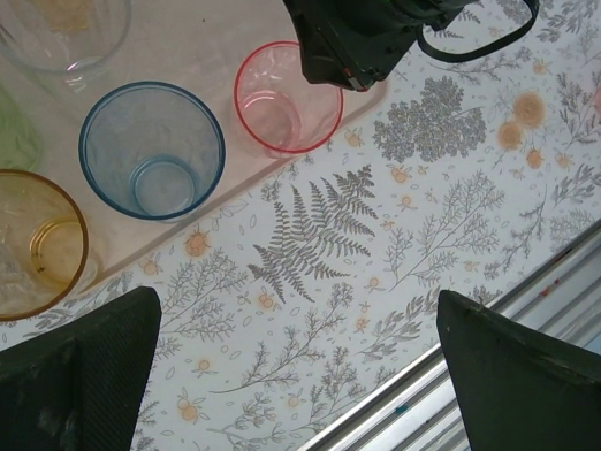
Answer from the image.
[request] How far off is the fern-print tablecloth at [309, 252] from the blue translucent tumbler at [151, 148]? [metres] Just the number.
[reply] 0.168
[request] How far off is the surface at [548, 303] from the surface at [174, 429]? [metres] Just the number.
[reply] 0.404
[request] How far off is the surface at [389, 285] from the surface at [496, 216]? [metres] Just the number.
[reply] 0.144
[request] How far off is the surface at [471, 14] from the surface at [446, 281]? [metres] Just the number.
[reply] 0.293
